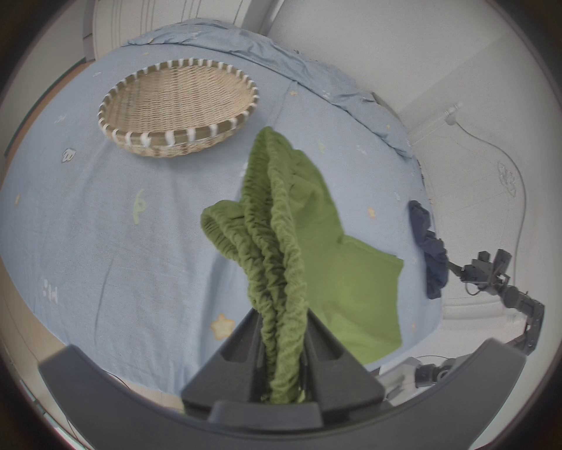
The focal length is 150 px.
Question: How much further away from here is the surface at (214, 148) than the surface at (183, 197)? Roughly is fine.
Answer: roughly 4cm

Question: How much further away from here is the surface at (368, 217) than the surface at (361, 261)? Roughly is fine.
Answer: roughly 7cm

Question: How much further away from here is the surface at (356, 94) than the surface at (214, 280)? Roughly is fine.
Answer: roughly 33cm

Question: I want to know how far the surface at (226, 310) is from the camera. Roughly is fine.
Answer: roughly 19cm

